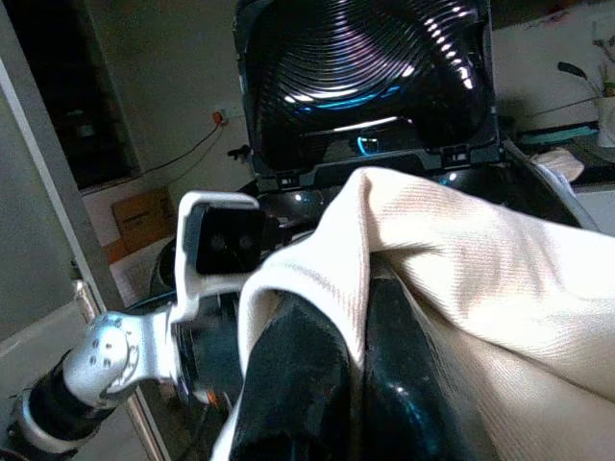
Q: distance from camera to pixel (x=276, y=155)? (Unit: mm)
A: 768
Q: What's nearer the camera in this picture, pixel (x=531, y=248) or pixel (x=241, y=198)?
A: pixel (x=531, y=248)
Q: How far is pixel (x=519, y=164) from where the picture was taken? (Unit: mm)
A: 620
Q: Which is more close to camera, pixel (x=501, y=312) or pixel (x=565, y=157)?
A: pixel (x=501, y=312)
